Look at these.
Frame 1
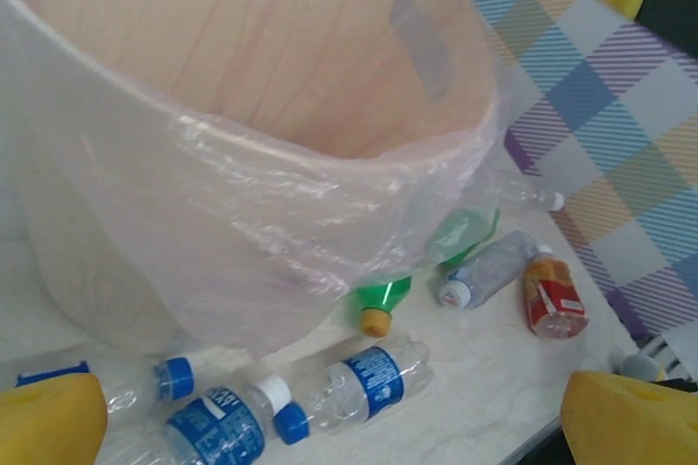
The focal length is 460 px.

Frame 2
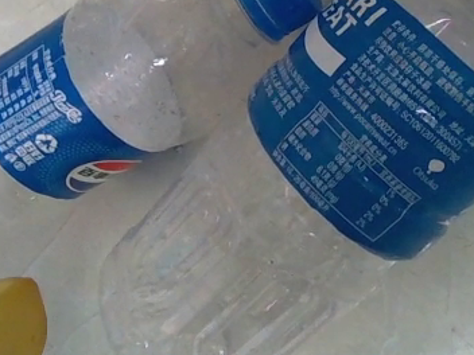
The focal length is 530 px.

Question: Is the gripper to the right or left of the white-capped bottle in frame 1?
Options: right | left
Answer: right

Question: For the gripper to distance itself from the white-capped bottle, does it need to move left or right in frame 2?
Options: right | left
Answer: left

